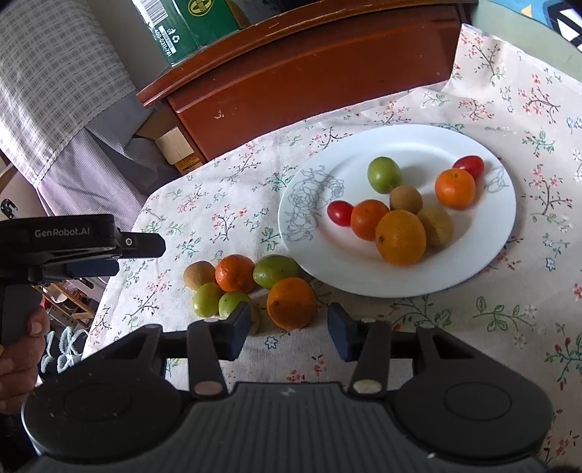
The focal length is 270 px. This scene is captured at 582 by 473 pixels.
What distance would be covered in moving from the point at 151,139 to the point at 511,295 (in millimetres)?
650

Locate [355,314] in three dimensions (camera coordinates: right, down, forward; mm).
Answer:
(43, 44, 164)

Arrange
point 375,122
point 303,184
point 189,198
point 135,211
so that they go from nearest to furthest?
point 303,184, point 375,122, point 189,198, point 135,211

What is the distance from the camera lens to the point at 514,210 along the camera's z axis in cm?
14.0

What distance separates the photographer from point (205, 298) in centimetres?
20.6

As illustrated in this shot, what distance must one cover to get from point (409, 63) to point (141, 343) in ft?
1.292

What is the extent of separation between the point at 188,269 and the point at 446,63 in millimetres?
406

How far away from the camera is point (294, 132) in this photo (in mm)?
344

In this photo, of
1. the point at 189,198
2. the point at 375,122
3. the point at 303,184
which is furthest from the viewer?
the point at 189,198

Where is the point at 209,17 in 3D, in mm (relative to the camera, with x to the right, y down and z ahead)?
(-93, -273, 229)

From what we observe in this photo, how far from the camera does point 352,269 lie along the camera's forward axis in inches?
6.93

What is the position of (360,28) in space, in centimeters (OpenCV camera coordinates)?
(8.9, -26.4, 24.3)

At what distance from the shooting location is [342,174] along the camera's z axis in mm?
256

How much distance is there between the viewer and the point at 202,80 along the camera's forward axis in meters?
0.304

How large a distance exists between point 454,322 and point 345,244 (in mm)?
98

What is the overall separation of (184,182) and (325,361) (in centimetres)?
35.7

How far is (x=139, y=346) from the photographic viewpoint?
0.242 feet

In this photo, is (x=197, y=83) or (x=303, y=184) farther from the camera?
(x=197, y=83)

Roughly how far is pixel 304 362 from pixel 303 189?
6.14 inches

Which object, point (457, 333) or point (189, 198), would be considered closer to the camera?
point (457, 333)

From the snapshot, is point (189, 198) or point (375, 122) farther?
point (189, 198)

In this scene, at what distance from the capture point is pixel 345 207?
204 millimetres

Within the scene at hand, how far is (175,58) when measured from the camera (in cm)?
27.3
